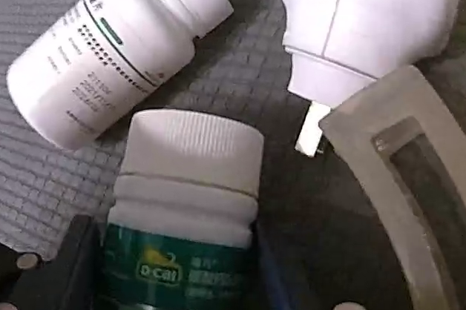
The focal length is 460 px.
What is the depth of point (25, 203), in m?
0.197
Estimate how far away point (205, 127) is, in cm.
11.0
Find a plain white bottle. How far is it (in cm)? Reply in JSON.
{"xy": [128, 35], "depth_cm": 15.1}
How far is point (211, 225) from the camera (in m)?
0.106
